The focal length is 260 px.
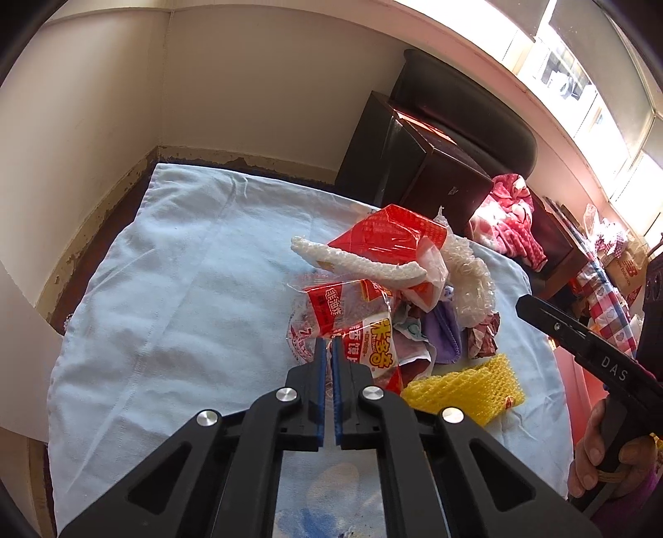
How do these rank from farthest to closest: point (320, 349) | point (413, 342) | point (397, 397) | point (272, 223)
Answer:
point (272, 223)
point (413, 342)
point (320, 349)
point (397, 397)

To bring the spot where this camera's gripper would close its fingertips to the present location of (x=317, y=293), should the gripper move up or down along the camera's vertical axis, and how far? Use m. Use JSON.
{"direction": "up", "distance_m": 0.028}

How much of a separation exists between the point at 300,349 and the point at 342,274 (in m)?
0.062

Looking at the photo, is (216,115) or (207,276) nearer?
(207,276)

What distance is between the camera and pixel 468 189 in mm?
466

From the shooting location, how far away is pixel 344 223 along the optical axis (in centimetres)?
26.4

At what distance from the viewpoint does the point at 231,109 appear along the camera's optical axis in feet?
2.928

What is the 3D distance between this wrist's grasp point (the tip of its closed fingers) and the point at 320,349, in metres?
0.021

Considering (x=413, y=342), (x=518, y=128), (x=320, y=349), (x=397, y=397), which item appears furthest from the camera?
(x=518, y=128)

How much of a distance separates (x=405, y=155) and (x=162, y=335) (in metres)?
0.564

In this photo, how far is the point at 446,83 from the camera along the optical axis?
0.681 m

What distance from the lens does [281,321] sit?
181 millimetres

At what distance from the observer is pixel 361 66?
2.506ft

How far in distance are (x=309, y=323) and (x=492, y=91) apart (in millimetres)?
1320

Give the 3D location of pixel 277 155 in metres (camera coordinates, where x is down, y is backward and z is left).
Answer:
(-0.616, -1.130, 0.257)

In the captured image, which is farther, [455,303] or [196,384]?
[455,303]

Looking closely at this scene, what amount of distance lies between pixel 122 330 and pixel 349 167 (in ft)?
3.428

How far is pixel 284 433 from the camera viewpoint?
0.065 meters

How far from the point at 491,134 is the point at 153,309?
1.240m

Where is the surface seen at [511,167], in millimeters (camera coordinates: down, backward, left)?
(-542, -897, -871)

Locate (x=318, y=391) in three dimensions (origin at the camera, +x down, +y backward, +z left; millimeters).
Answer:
(38, -83, 4)

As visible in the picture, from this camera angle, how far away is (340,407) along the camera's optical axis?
0.077 metres

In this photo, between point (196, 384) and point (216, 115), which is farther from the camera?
point (216, 115)

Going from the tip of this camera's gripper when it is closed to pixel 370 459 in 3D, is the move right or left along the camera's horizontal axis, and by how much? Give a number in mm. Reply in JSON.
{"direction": "right", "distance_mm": 27}

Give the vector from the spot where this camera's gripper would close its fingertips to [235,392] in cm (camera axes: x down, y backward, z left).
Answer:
(3.4, -0.8, 5.7)

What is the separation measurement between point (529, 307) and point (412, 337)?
9.5 centimetres

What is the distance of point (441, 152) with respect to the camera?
41.5 centimetres
